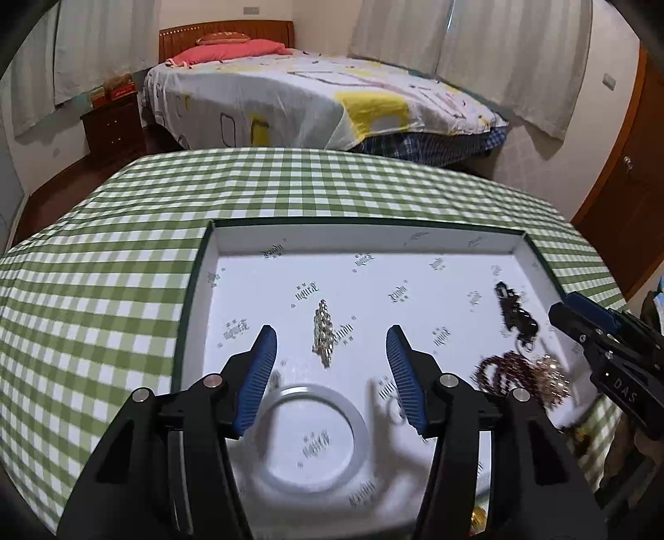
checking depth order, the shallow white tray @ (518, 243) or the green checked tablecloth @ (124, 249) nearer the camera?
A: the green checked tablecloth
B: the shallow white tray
A
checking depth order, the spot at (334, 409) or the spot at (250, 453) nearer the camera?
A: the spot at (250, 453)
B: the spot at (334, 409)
A
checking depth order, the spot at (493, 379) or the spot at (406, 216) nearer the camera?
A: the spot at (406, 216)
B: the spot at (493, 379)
B
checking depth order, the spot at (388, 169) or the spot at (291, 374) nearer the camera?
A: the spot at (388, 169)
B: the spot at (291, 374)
B
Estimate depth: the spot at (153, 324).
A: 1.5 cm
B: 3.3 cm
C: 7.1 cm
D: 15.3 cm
D
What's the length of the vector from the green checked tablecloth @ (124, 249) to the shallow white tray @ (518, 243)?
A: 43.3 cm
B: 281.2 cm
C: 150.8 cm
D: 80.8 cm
A
